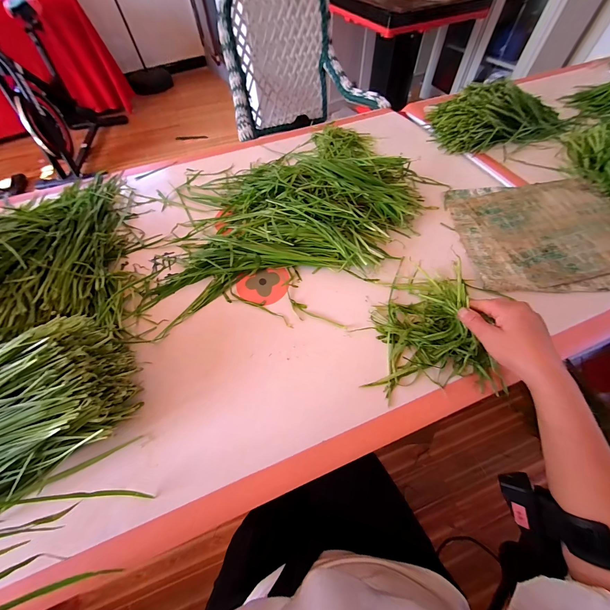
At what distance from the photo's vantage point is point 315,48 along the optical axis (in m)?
1.112

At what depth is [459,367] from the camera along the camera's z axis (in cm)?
37.4

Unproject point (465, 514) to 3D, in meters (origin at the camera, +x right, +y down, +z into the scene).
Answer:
(0.521, 0.680, 0.839)

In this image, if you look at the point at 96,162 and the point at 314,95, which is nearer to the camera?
the point at 314,95

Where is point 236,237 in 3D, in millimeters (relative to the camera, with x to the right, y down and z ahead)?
(-129, -127, 486)

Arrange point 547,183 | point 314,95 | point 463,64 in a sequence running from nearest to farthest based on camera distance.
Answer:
point 547,183, point 314,95, point 463,64

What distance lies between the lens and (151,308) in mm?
447

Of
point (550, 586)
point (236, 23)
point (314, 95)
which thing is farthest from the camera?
point (314, 95)

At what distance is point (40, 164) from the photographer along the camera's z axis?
1.943 metres

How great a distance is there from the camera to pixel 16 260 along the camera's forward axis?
406mm

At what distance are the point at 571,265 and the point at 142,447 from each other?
72.6 centimetres

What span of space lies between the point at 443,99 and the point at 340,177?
1.545 ft

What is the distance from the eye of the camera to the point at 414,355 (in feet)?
1.274

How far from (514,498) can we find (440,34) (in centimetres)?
290.2

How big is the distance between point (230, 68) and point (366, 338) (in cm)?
126.1

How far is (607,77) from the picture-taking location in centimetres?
81.3

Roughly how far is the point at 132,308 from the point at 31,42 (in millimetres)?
2553

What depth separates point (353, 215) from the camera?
0.491 metres

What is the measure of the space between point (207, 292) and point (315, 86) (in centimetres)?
126.0

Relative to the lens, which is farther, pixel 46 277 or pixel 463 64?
pixel 463 64

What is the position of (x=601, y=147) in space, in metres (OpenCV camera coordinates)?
(0.662, -0.352, 0.576)

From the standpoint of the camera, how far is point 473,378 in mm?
369

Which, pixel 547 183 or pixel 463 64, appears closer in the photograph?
pixel 547 183
